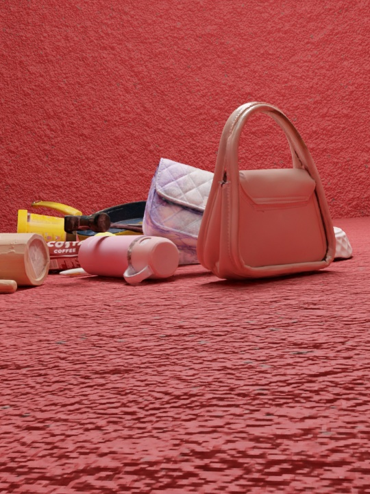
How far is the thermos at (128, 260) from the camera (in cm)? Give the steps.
Edges: (78, 260), (179, 258)
Physical size parallel to the image plane ≈ 15.2 cm
Size in pixels = √((179 − 78)² + (260 − 258)²) = 101 px
Focal length ≈ 630 px
Distance = focal length × physical size / size in pixels = 630 × 15.2 / 101 = 94.8 cm
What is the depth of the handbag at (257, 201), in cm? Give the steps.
Edges: (265, 102), (265, 277)
Physical size parallel to the image plane ≈ 23.5 cm
Size in pixels = 277 − 102 = 175 px
Distance = focal length × physical size / size in pixels = 630 × 23.5 / 175 = 84.6 cm
